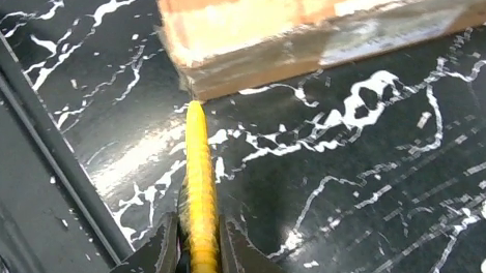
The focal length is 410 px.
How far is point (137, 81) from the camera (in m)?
0.281
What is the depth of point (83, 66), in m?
0.288
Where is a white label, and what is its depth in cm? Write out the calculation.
Pixel: (366, 37)
Opposite edges: (325, 48), (461, 11)
Apparent span = sqrt((461 - 325)^2 + (48 - 11)^2) = 141 px
True span: about 7.5 cm
Distance = focal length * true span / apparent span = 410 * 7.5 / 141 = 21.8 cm
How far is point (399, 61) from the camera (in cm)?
25.7
